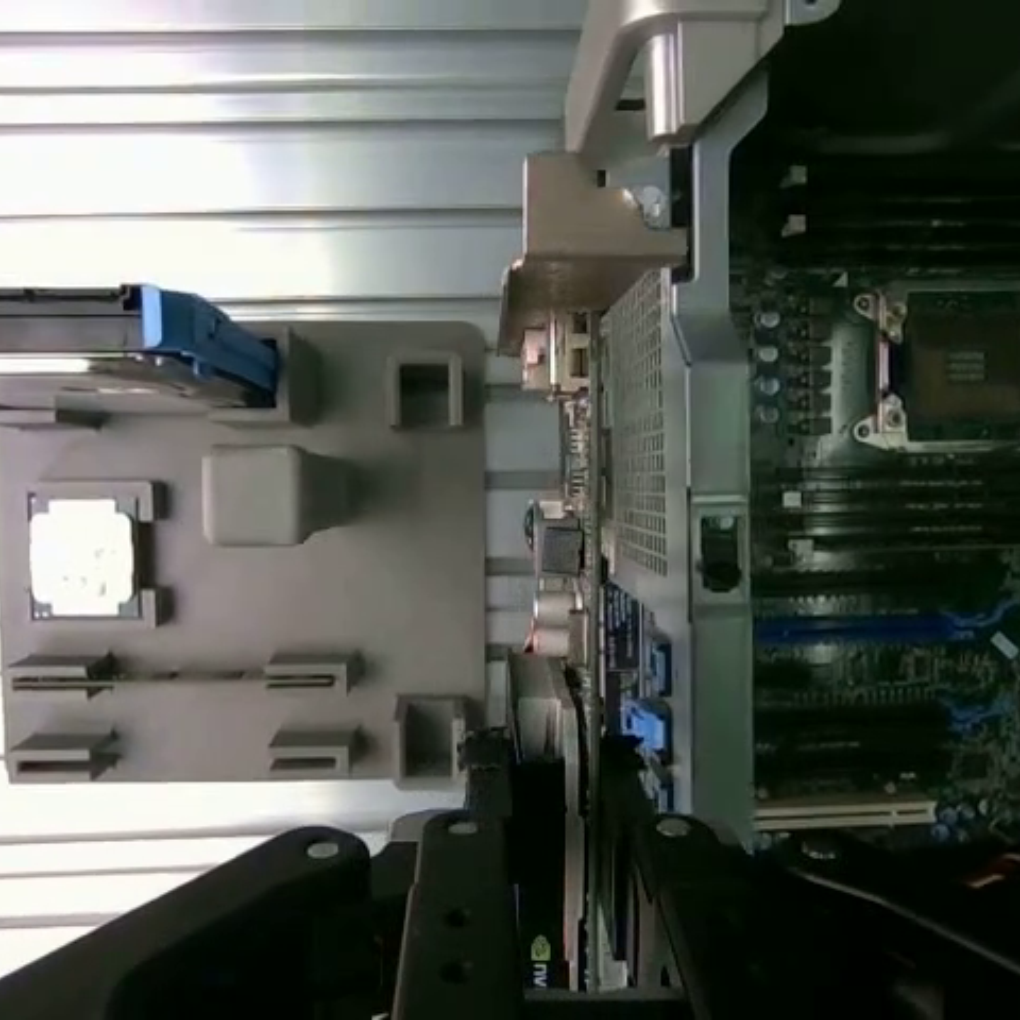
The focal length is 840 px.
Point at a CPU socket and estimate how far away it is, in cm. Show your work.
Location: (967, 349)
Edges: (959, 281), (959, 451)
Apparent span = 451 - 281 = 170 px
Actual span ≈ 7.5 cm
Distance from the camera = focal length × actual span / apparent span = 840 × 7.5 / 170 = 37.1 cm
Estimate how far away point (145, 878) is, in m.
0.389
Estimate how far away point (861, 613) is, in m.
0.372
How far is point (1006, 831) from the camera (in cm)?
38.0
